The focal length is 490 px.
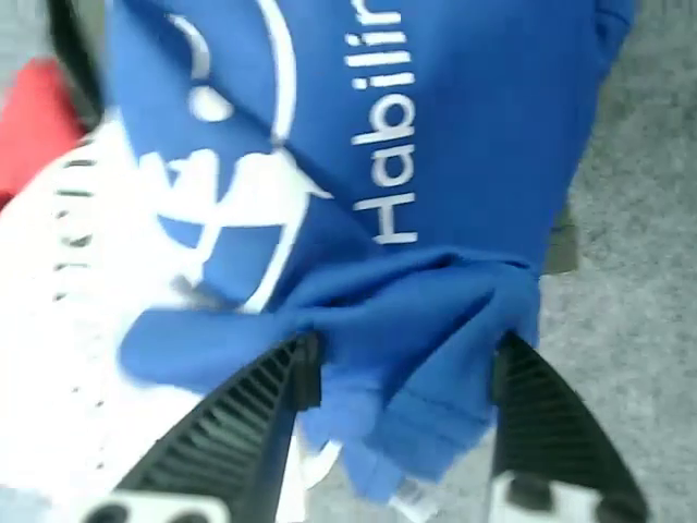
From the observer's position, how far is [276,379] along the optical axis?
0.112 m

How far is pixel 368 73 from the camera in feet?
0.461

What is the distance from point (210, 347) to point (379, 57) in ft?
0.315

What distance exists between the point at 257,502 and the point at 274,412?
0.019 meters

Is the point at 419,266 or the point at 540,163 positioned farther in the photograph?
the point at 540,163

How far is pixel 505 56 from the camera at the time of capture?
0.471 feet

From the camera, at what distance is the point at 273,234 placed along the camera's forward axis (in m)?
0.141

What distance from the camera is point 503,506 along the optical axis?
0.239 feet

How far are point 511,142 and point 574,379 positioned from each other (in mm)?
117

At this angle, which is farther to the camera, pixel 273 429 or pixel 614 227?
pixel 614 227

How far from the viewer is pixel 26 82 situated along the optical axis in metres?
0.186

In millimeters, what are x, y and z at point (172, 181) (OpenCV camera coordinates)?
(-51, -24, 144)

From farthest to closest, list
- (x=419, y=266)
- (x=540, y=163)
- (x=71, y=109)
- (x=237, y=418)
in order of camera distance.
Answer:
(x=71, y=109) > (x=540, y=163) > (x=419, y=266) > (x=237, y=418)

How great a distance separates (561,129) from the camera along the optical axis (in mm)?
156

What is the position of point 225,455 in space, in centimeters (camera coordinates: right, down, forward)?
(-2.2, 3.4, 8.8)

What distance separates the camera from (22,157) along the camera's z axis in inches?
7.15

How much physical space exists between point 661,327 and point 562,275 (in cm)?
4.4

